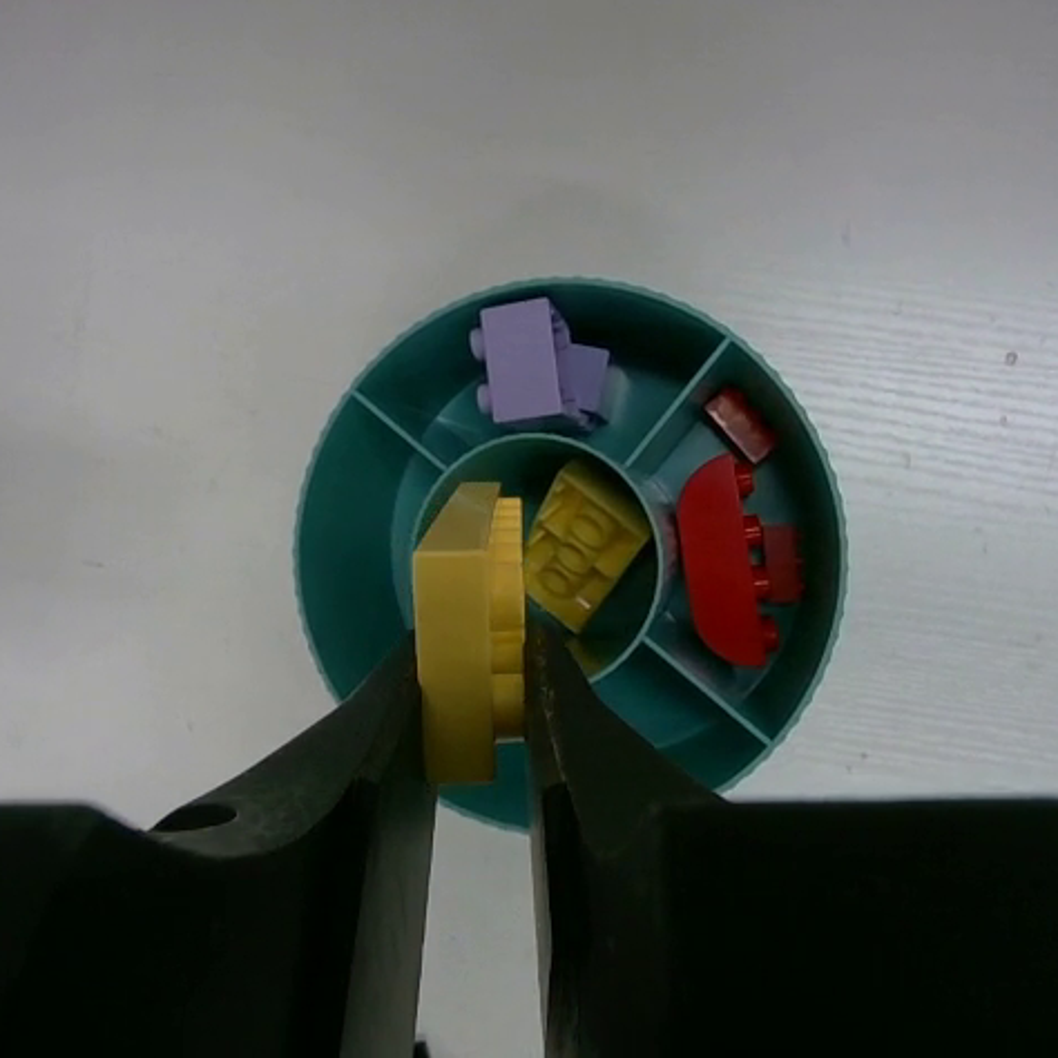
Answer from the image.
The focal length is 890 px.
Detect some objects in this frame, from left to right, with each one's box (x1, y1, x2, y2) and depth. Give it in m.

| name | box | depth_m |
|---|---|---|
| teal divided bowl | [295, 279, 846, 828] | 0.275 |
| purple toy block | [469, 297, 580, 424] | 0.237 |
| purple toy block | [558, 344, 609, 417] | 0.262 |
| red toy block | [676, 453, 779, 667] | 0.257 |
| red toy block | [705, 388, 775, 464] | 0.271 |
| red toy block | [761, 527, 804, 603] | 0.266 |

